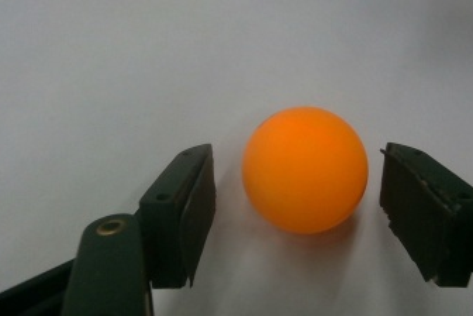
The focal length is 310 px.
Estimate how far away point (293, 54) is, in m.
0.163
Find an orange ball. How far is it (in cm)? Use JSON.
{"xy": [306, 169], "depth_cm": 8.4}
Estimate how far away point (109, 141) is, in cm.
12.3
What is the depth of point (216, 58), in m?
0.155
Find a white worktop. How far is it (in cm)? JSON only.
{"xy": [111, 62], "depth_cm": 14.7}
